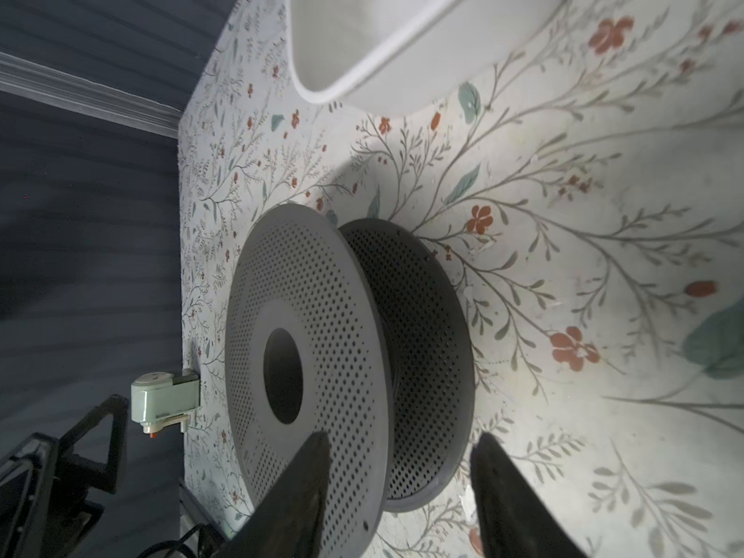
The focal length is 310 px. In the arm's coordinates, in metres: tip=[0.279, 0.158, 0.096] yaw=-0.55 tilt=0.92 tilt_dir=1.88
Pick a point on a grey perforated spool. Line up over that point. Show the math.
Grey perforated spool: pixel (309, 362)
Spot straight below the gripper: (520, 389)
Gap right in the picture ≈ -0.089 m
Gap up in the picture ≈ 0.010 m
Picture right, in the arm's axes = (cos(yaw), sin(yaw)) = (cos(-0.55), sin(-0.55)) = (0.853, -0.523)
Picture up, in the arm's axes = (-sin(yaw), cos(yaw)) = (0.523, 0.853)
Move = gap right × picture right + gap up × picture up = -0.089 × (0.853, -0.523) + 0.010 × (0.523, 0.853) = (-0.071, 0.055) m
Goal = tip + move = (0.279, 0.158) + (-0.071, 0.055) = (0.208, 0.213) m
Distance to move = √((-0.071)² + 0.055²) = 0.090 m
Lined up already (within 0.02 m)? 0.090 ≥ 0.02, so no
